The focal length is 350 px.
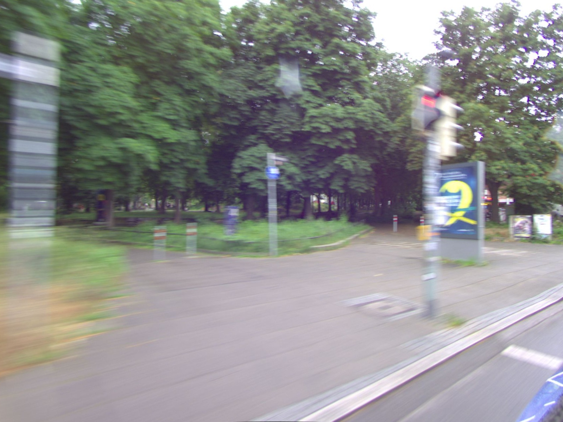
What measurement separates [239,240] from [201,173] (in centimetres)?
1266

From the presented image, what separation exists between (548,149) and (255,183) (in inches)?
593

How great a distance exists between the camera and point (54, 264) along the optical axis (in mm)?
5743

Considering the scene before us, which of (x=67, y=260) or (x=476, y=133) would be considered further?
(x=476, y=133)

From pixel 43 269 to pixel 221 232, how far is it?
8482mm

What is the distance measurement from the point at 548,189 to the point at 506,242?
5.65 metres

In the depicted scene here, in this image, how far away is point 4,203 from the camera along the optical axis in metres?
46.0

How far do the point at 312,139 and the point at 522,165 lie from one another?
418 inches

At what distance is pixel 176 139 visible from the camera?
17.6m

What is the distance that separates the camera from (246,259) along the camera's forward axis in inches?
386

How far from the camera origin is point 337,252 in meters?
11.3

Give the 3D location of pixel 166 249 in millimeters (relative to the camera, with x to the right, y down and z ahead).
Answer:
(-3982, 1298, 12095)

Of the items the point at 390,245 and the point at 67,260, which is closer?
the point at 67,260

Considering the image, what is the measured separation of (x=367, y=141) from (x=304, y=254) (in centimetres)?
1519

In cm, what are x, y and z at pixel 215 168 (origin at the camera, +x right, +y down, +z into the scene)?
(-483, -295, 2529)

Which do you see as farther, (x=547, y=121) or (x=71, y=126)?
(x=547, y=121)

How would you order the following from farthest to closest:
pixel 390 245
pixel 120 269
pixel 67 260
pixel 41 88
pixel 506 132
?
pixel 506 132 → pixel 390 245 → pixel 120 269 → pixel 67 260 → pixel 41 88

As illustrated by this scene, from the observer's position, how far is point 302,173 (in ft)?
71.8

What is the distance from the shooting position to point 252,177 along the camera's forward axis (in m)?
20.0

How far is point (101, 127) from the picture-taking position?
15.7 meters

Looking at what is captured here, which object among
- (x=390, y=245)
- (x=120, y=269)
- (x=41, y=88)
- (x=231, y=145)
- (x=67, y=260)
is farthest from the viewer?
(x=231, y=145)

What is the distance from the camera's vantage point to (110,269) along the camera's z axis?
266 inches

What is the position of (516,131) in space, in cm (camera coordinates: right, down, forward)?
(1189, -386, 1775)
